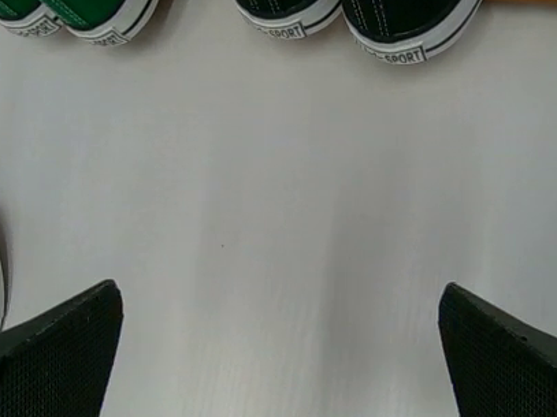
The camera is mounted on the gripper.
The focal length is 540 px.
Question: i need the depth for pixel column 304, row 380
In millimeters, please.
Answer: 288 millimeters

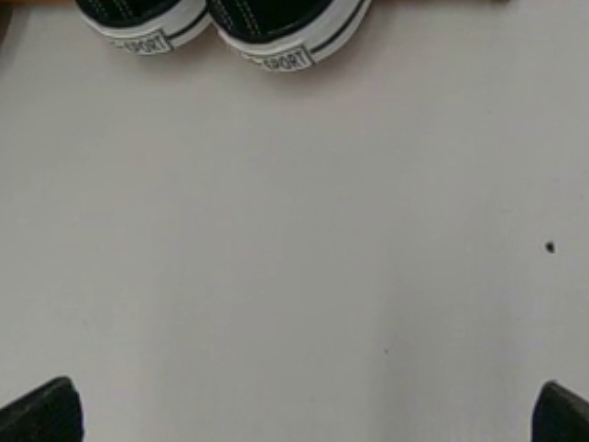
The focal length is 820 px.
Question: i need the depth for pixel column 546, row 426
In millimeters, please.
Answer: 140 millimeters

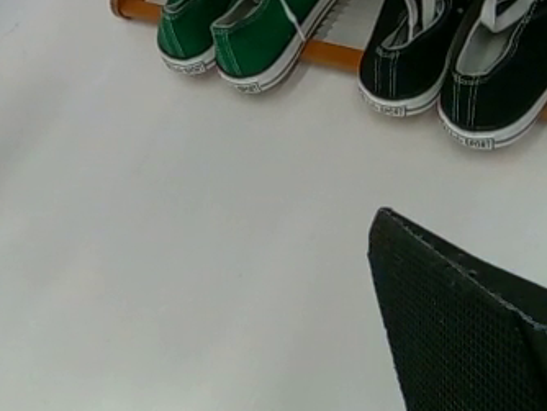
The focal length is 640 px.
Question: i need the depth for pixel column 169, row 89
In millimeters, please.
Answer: 626 millimeters

